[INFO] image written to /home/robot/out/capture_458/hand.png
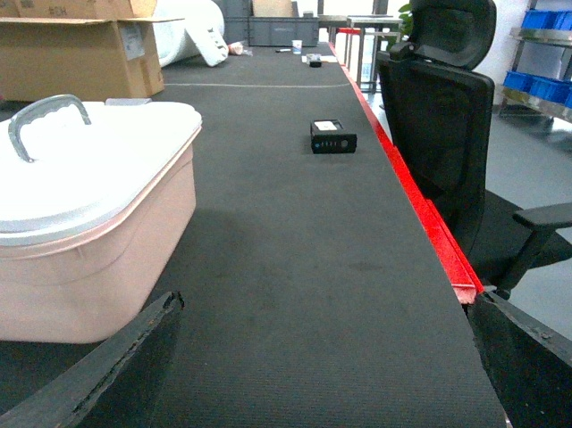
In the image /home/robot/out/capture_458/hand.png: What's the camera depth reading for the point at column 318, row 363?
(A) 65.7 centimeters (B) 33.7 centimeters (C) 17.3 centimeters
(B)
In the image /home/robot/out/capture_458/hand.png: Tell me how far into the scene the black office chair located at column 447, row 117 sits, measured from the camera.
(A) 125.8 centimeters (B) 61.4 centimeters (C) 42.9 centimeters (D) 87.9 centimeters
(D)
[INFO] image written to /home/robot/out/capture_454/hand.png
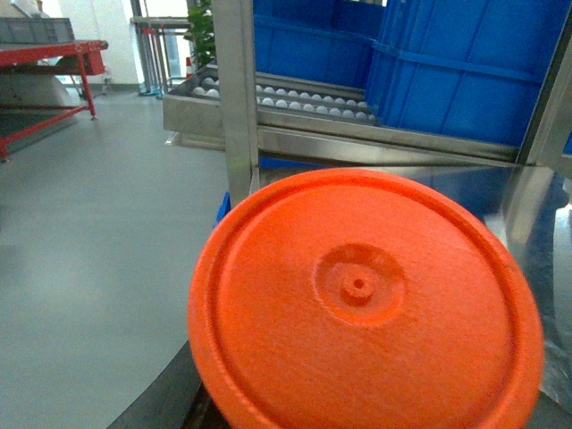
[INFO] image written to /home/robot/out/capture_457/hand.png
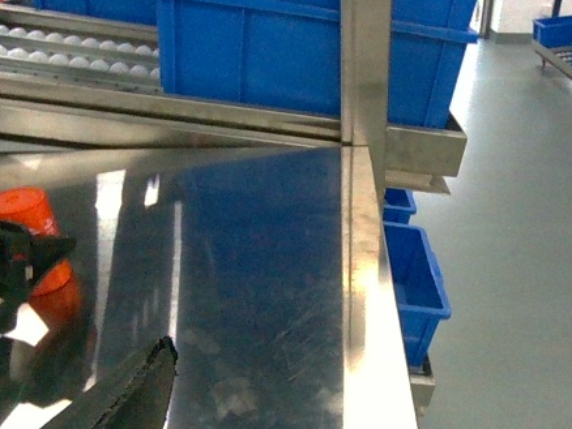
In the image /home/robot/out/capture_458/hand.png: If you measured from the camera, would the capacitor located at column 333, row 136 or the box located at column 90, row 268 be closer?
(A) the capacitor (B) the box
(B)
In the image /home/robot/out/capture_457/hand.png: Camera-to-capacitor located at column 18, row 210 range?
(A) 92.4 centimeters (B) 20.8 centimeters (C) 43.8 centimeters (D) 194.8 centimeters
(C)
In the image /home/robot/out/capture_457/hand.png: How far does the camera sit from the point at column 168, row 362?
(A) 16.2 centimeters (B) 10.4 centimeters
(B)
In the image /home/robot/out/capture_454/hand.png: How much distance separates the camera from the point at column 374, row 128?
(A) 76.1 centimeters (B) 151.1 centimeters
(A)
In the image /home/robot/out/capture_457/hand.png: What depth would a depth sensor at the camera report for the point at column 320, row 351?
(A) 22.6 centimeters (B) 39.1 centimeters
(B)
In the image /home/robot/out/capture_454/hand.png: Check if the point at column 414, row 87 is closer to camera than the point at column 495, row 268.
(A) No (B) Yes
(A)
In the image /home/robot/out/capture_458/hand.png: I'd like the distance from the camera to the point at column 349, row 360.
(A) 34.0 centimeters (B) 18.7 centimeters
(A)
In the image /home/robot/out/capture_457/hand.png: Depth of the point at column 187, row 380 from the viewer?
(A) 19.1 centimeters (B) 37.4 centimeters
(B)
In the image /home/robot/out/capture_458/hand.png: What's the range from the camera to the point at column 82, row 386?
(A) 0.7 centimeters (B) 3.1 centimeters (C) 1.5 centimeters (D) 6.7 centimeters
(D)
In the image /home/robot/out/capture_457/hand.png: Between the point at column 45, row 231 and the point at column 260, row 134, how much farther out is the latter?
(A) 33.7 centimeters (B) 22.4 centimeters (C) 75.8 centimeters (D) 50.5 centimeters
(A)
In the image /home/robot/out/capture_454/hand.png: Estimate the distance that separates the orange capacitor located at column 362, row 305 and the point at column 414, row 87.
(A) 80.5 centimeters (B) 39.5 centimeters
(A)
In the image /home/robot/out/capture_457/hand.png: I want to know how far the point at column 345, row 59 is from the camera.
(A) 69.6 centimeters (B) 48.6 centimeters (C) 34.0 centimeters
(A)
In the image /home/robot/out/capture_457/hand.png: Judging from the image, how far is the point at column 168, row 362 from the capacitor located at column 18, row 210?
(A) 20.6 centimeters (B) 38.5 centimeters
(B)
